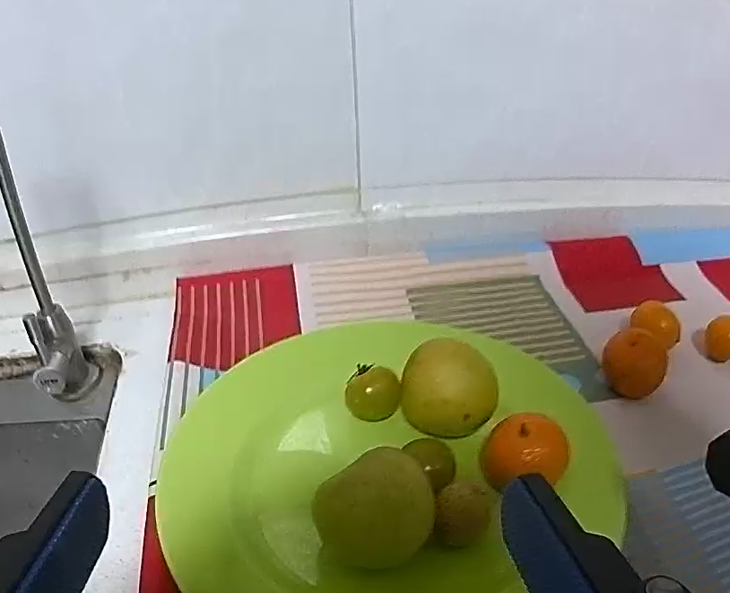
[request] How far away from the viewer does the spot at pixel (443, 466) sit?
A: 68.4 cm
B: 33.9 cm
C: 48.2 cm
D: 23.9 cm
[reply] D: 23.9 cm
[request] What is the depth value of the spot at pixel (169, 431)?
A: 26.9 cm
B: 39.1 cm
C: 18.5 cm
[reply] A: 26.9 cm
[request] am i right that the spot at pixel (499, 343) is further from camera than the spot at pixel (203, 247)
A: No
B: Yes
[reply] A: No
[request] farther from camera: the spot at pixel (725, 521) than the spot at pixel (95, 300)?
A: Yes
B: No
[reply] B: No
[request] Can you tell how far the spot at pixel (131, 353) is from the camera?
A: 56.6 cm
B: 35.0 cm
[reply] B: 35.0 cm
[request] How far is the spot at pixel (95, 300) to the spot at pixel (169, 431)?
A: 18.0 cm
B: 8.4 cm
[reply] A: 18.0 cm
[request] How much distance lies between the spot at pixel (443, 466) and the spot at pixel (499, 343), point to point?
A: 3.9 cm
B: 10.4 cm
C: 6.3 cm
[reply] B: 10.4 cm
